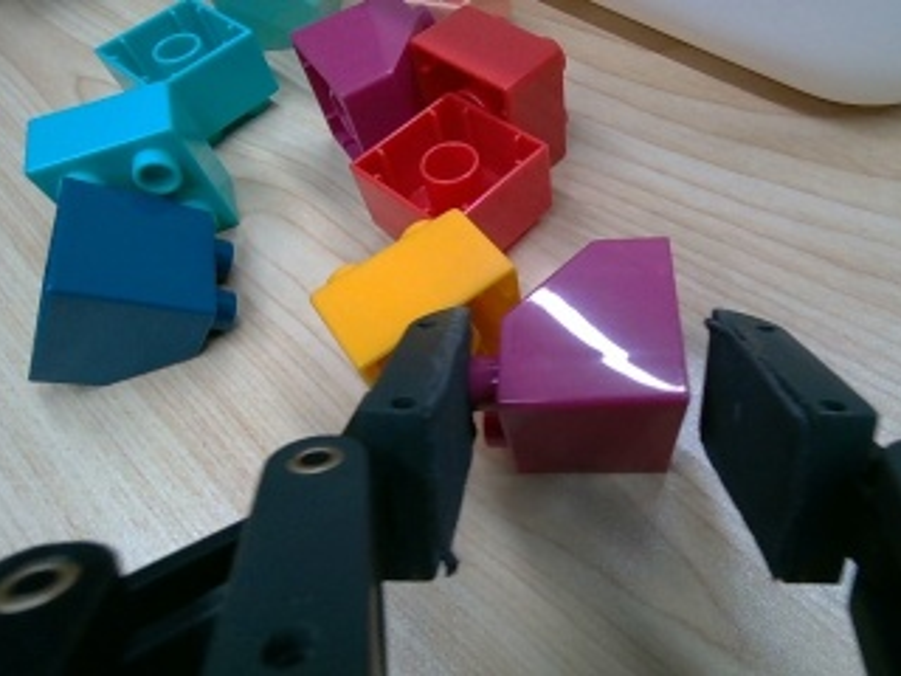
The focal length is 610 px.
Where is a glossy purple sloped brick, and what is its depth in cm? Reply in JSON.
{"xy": [598, 356], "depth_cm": 8.7}
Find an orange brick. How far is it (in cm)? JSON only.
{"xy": [412, 291], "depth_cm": 9.6}
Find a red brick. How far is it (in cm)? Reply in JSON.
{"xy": [457, 159], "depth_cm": 13.8}
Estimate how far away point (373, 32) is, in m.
0.145
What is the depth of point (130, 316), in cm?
12.2
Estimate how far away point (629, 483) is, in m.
0.116
